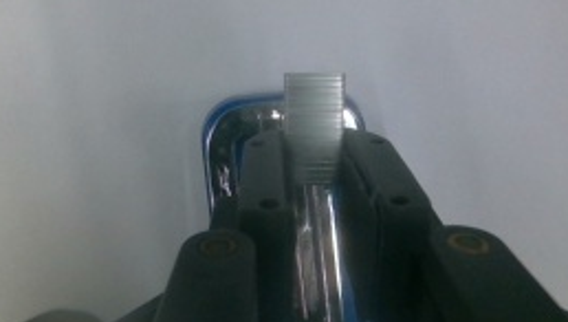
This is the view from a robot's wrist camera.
> Give the 3D distance separating point [423, 303] and point [359, 241]. Roughly is fine.
16 mm
> point [142, 78] vs point [359, 241], which is further away
point [142, 78]
> Please report the distance between the lens and point [241, 49]. Roughly is fine.
173 mm
> Less than 300 mm from the camera: is that where point [122, 106] is? Return a boolean.
true
> What is the distance between the camera and point [379, 195]? Roughly is fine.
79 mm
> what is distance between point [142, 78] and point [27, 164]
Roughly is fine.
53 mm
> What depth does the camera see point [27, 164] at? Roughly is fine.
173 mm
